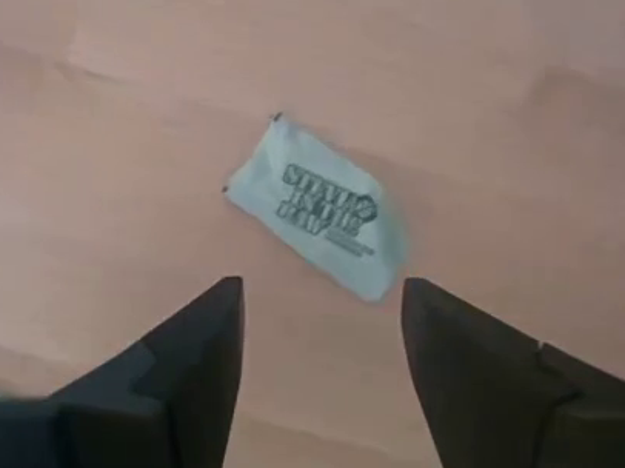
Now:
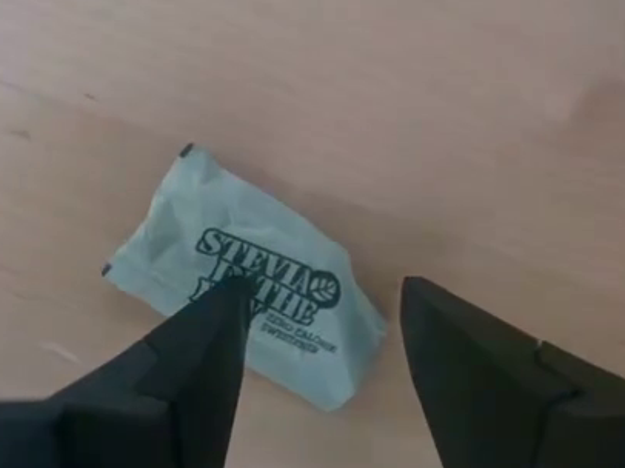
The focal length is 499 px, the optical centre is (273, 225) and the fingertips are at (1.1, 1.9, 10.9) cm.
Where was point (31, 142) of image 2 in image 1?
[180, 125]
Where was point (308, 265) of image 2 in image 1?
[355, 192]
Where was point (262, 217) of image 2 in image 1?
[324, 161]
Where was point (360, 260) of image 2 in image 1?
[390, 191]
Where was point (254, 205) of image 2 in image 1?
[318, 153]
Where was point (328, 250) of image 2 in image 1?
[368, 183]
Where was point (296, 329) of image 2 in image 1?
[347, 239]
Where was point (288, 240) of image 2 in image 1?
[341, 176]
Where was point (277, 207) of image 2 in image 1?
[333, 154]
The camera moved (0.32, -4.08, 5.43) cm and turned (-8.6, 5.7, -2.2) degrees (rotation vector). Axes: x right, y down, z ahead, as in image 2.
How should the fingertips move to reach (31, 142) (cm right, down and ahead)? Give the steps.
Match in image 1: (180, 125)
Lens distortion: small
Without the rotation = (180, 125) rotated by (8.6, -5.7, 2.2) degrees = (128, 36)
Shift in y = 36 − 142 = -106 px
Pixels from centre = 36 − 225 = -189 px
Depth = (focal length × move down − pixels from centre × move ahead) / shift = (499 × (-4.08) − (-189) × 5.43) / (-106) = (-2035.92 − (-1026.27)) / (-106) = -1009.65 / (-106) = 9.5 cm
Right of the camera = (x − centre x) × depth / focal length = (31 − 273) × 9.5 / 499 = -4.6 cm
Down from the camera = (y − centre y) × depth / focal length = (142 − 225) × 9.5 / 499 = -1.6 cm
From the fingertips = (right, down, depth) − fingertips = (-4.6, -1.6, 9.5) − (1.1, 1.9, 10.9) = (-5.7, -3.5, -1.4) cm
Is that point where the fingertips would close? no
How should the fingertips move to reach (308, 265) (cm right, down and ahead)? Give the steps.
Match in image 1: (355, 192)
Lens distortion: small
Without the rotation = (355, 192) rotated by (8.6, -5.7, 2.2) degrees = (308, 119)
Shift in y = 119 − 265 = -146 px
Pixels from centre = 119 − 225 = -106 px
Depth = (focal length × move down − pixels from centre × move ahead) / shift = (499 × (-4.08) − (-106) × 5.43) / (-146) = (-2035.92 − (-575.58)) / (-146) = -1460.34 / (-146) = 10.0 cm
Right of the camera = (x − centre x) × depth / focal length = (308 − 273) × 10.0 / 499 = 0.7 cm
Down from the camera = (y − centre y) × depth / focal length = (265 − 225) × 10.0 / 499 = 0.8 cm
From the fingertips = (right, down, depth) − fingertips = (0.7, 0.8, 10.0) − (1.1, 1.9, 10.9) = (-0.4, -1.1, -0.9) cm
Is that point where the fingertips would close? maybe
